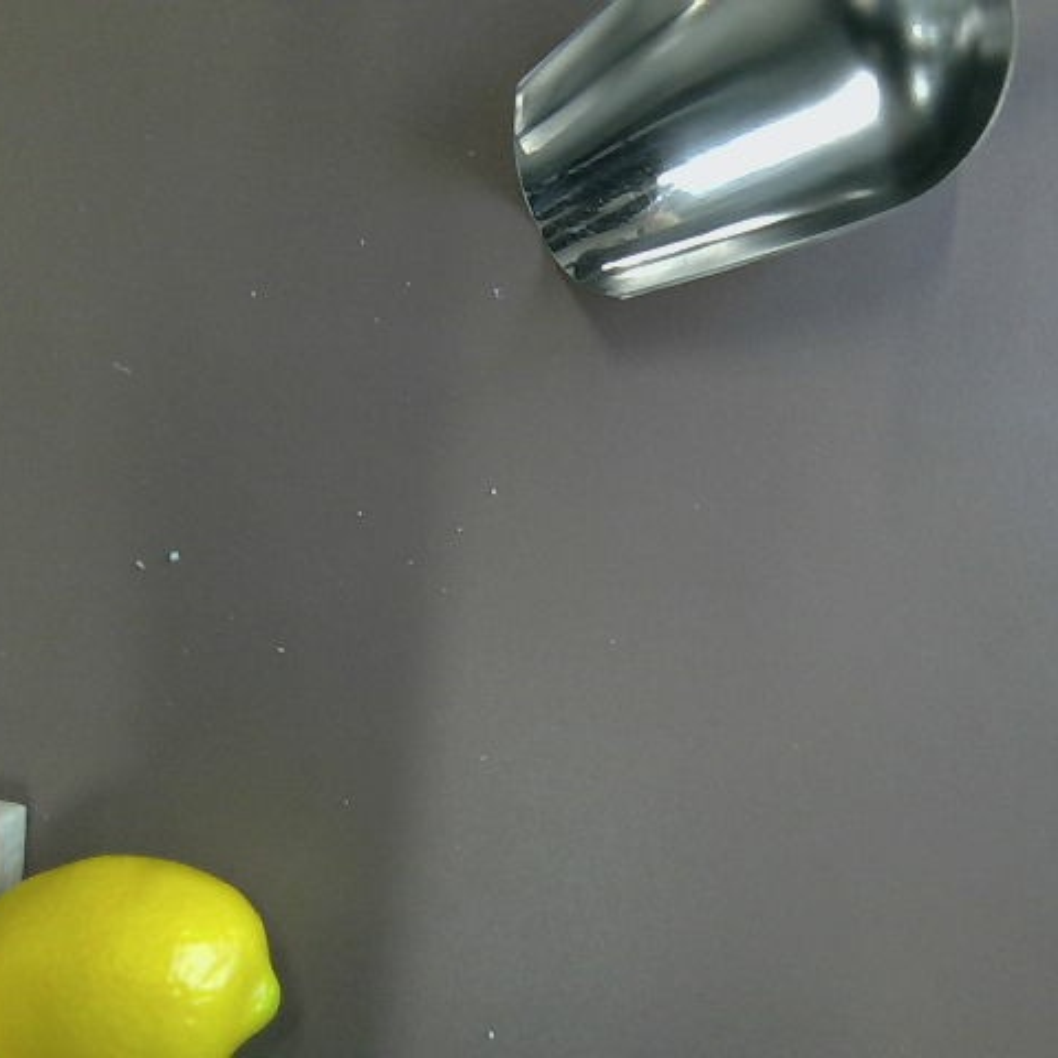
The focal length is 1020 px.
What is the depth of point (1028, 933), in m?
0.35
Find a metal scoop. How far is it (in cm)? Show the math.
Position in the image: (763, 122)
Opposite edges: (514, 149), (970, 149)
Apparent size = 970 − 514 = 456 px
Real size ≈ 13.4 cm
Depth = focal length × real size / apparent size = 1020 × 13.4 / 456 = 30.0 cm
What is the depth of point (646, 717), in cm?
33.6
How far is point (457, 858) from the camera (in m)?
0.34
